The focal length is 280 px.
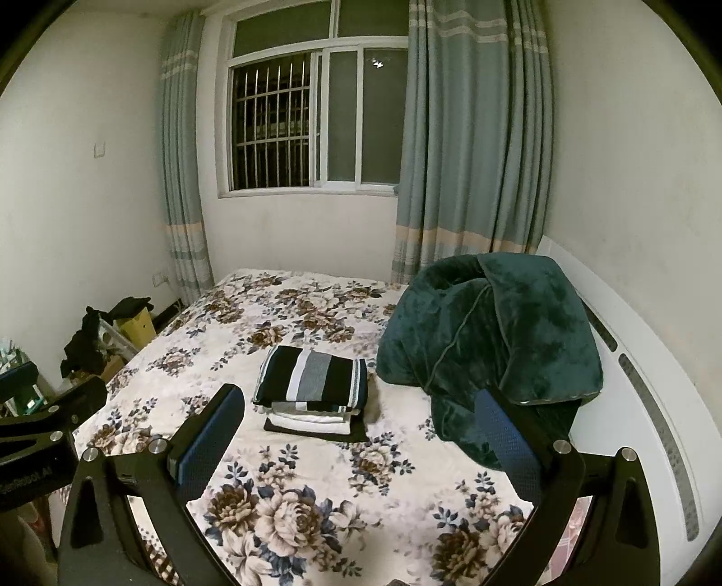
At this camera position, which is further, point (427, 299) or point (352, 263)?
point (352, 263)

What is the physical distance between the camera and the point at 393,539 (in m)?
0.488

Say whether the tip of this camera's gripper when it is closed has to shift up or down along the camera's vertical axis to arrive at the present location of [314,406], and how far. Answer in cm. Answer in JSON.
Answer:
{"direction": "down", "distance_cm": 22.7}

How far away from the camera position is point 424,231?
1.527 meters

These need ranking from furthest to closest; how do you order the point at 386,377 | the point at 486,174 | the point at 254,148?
1. the point at 254,148
2. the point at 486,174
3. the point at 386,377

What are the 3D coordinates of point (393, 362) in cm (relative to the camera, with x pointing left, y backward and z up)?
(-12.7, -90.9, -19.4)

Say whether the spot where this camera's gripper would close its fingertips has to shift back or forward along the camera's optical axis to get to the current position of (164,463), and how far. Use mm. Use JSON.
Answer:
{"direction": "back", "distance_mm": 65}

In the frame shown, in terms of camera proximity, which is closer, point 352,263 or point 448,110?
point 448,110

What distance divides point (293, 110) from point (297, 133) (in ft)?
0.616

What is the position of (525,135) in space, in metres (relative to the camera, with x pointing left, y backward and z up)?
(-0.926, -1.107, 0.922)

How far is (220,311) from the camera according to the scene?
4.297ft

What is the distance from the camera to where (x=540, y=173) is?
3.892 ft

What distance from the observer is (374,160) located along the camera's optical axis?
1575 millimetres

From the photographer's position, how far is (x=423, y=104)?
1175 mm

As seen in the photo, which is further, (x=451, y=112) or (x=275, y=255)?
(x=275, y=255)

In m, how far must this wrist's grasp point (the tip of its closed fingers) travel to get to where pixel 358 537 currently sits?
0.641

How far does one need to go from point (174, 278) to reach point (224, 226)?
70.8cm

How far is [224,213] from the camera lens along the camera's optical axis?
1841mm

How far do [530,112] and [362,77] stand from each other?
1037mm

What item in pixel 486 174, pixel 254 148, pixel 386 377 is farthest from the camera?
pixel 254 148

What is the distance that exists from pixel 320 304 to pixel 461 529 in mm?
1135

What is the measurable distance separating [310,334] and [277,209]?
1005 millimetres

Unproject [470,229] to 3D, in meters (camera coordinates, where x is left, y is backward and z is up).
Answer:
(-0.663, -1.480, 0.430)

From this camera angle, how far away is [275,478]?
62.2 cm

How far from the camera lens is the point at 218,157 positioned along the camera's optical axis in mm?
1682

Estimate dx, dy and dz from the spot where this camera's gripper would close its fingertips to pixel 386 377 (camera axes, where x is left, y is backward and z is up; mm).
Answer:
(-103, -802, -218)

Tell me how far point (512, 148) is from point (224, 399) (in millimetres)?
1634
